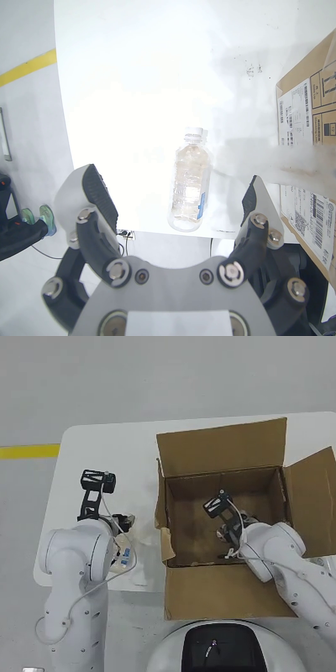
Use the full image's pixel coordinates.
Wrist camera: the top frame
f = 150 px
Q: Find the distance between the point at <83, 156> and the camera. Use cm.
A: Close to 37.4cm.
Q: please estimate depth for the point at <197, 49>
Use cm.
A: About 25.8cm from the camera.
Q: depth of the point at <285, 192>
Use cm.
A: Roughly 23.5cm from the viewpoint.
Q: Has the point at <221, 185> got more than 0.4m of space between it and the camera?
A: Nope.
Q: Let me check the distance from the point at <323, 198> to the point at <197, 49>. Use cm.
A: 28.9cm or so.
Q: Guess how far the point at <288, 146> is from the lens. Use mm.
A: Roughly 204mm.
